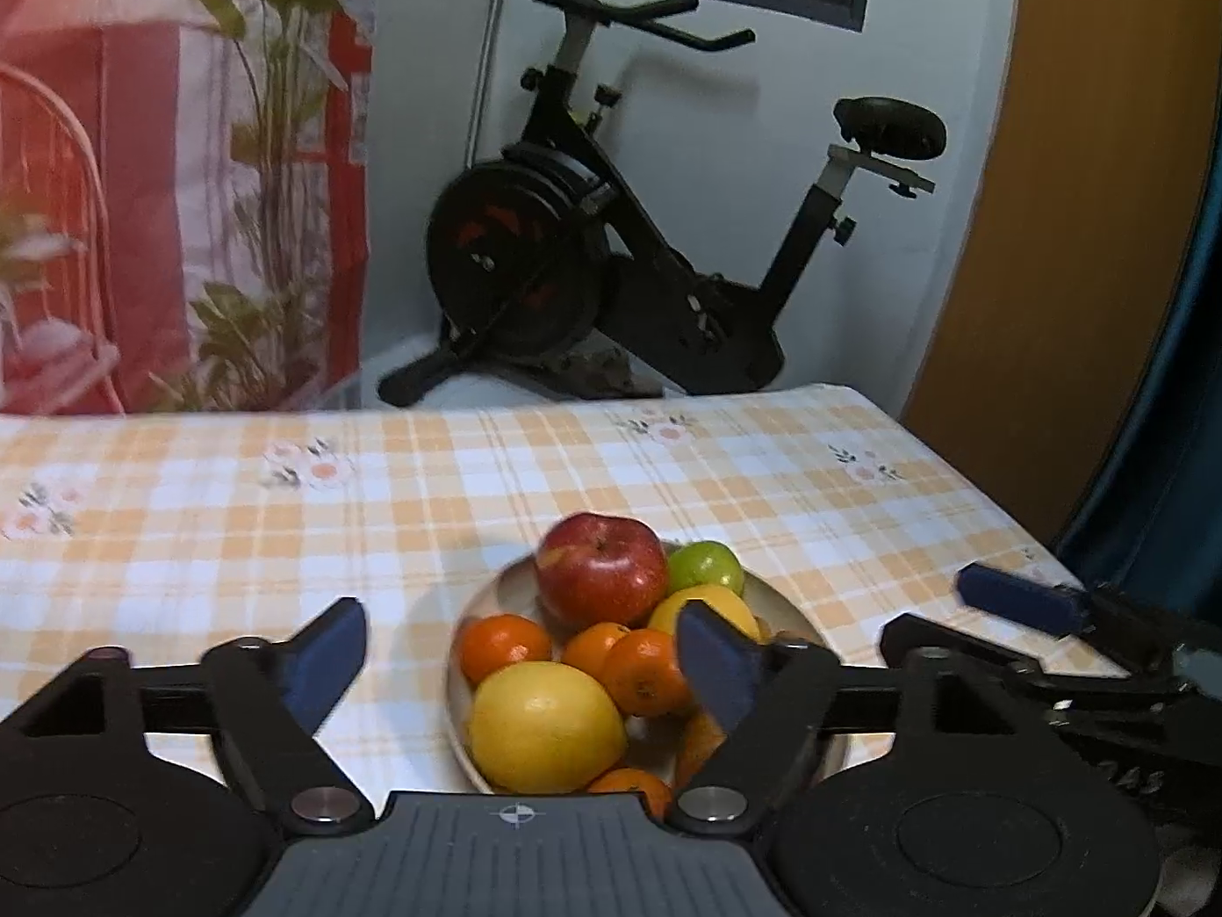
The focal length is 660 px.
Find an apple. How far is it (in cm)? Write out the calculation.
Position in the image: (602, 567)
Edge pixels: (536, 575), (667, 563)
Size in pixels = sqrt((667 - 536)**2 + (575 - 563)**2) = 132 px
Real size ~ 6.1 cm
Distance from the camera = focal length * real size / size in pixels = 660 * 6.1 / 132 = 30.5 cm
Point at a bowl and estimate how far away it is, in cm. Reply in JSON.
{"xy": [510, 591], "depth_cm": 32.7}
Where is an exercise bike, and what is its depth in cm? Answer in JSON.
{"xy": [524, 270], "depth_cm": 137.3}
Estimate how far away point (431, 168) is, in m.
1.513
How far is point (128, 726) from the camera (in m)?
0.069
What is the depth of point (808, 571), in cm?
38.6
